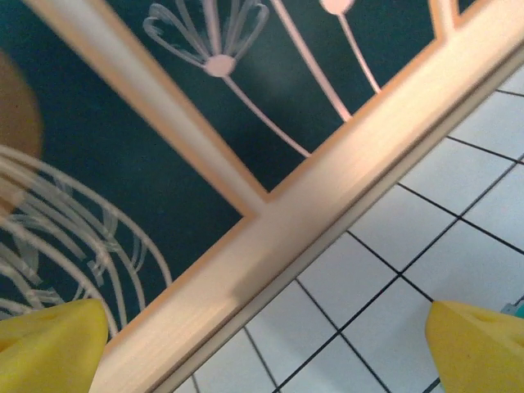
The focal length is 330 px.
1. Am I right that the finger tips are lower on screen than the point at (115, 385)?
no
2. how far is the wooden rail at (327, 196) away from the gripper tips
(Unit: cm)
38.9 centimetres
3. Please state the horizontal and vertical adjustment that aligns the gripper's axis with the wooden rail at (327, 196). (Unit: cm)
9.4 centimetres to the right, 13.4 centimetres down
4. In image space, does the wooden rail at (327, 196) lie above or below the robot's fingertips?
above
